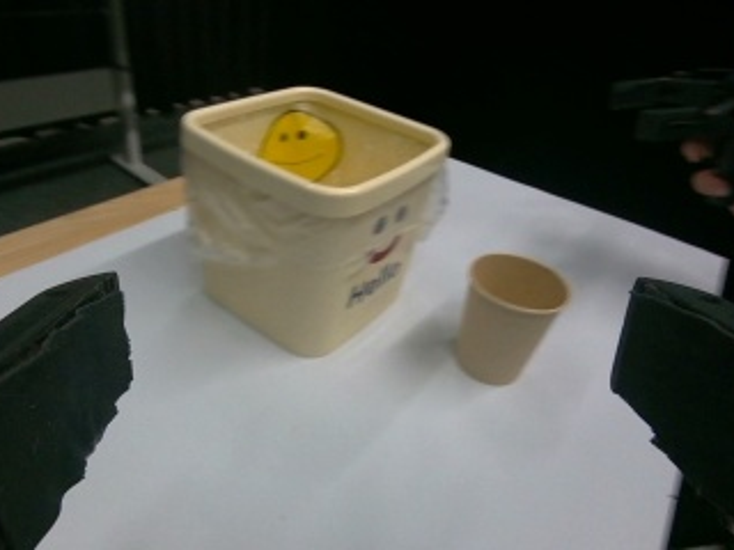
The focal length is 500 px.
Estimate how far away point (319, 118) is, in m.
0.454
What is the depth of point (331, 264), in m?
0.330
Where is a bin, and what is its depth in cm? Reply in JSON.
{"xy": [303, 232], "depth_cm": 31.8}
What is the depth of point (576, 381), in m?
0.394
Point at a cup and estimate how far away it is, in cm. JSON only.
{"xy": [496, 305], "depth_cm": 33.5}
